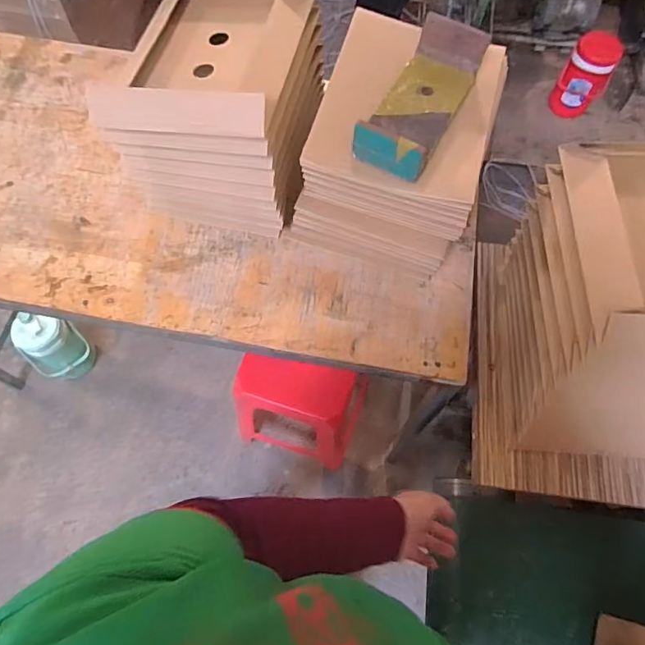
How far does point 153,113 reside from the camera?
62.0 cm

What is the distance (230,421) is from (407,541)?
0.981 m

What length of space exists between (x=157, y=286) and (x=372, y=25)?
0.525 m

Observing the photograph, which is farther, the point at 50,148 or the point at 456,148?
the point at 50,148

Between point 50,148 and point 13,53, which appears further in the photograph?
point 13,53

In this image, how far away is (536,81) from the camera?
2026 millimetres

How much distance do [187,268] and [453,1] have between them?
6.308 feet

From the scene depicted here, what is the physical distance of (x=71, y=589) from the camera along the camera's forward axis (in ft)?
0.668

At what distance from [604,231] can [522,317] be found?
19.8 cm

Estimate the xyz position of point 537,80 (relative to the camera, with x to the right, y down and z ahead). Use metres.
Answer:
(0.908, -1.027, 2.026)

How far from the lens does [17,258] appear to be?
31.98 inches

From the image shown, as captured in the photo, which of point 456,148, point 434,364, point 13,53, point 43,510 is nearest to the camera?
point 456,148

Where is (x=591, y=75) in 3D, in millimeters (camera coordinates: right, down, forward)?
(969, -893, 1727)

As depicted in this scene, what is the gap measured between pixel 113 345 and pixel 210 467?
0.510 metres

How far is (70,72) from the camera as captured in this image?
1.004 metres

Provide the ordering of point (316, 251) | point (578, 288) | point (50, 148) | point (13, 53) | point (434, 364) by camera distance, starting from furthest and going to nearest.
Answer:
point (13, 53), point (50, 148), point (316, 251), point (434, 364), point (578, 288)

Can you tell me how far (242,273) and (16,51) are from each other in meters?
0.769

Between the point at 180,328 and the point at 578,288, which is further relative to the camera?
the point at 180,328

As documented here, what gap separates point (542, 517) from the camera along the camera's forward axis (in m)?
0.739

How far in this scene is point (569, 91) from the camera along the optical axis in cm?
176.0

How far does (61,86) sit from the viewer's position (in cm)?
97.9

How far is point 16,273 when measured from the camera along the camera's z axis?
79.7cm

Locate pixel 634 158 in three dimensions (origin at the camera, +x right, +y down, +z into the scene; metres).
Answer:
(0.423, -0.222, 0.647)
